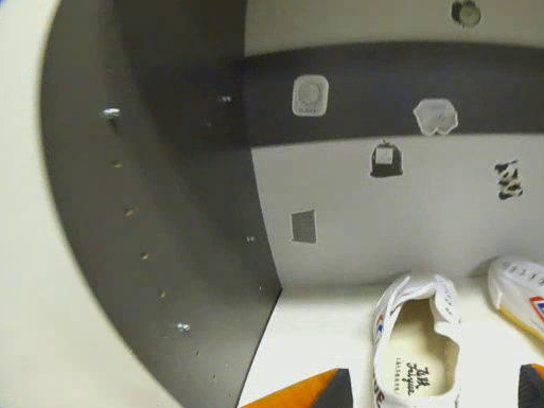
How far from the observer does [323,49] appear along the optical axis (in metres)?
0.33

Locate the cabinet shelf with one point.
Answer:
[301, 326]

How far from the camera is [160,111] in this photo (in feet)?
0.72

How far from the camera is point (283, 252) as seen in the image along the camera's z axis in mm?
421

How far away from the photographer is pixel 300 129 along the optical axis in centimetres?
36.4

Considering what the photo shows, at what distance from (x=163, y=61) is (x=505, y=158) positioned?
0.35 meters

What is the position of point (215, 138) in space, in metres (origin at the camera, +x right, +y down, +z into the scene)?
(-0.054, -0.064, 0.300)

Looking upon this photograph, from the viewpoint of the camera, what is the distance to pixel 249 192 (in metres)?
0.38

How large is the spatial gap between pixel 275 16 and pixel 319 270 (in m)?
0.35

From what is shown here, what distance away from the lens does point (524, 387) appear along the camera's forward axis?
3.69 inches

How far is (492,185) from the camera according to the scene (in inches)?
12.53

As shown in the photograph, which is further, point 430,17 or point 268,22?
point 268,22

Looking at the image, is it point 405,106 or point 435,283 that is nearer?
point 435,283

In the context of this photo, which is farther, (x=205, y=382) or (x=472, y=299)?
(x=472, y=299)

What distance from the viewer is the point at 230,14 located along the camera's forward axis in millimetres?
294

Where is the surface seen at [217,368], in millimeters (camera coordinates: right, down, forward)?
(-59, 145, 250)

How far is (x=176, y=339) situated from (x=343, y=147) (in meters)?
0.27

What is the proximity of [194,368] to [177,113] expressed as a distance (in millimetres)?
200
